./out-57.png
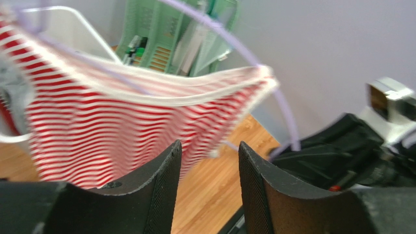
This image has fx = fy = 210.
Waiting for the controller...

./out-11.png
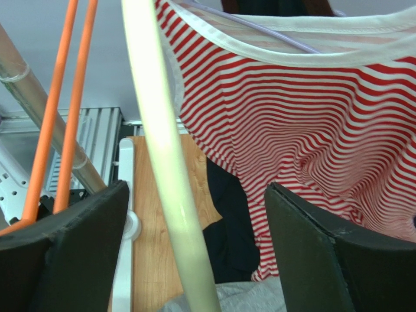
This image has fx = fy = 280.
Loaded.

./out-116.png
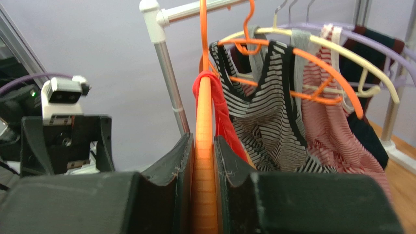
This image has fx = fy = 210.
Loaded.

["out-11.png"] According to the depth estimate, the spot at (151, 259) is forty-nine centimetres from the camera.
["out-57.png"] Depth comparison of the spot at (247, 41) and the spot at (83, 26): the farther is the spot at (247, 41).
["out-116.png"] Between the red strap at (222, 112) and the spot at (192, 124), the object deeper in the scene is the spot at (192, 124).
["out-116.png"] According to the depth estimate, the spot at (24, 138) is thirty centimetres from the camera.
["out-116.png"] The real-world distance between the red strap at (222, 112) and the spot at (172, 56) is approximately fifty-two centimetres.
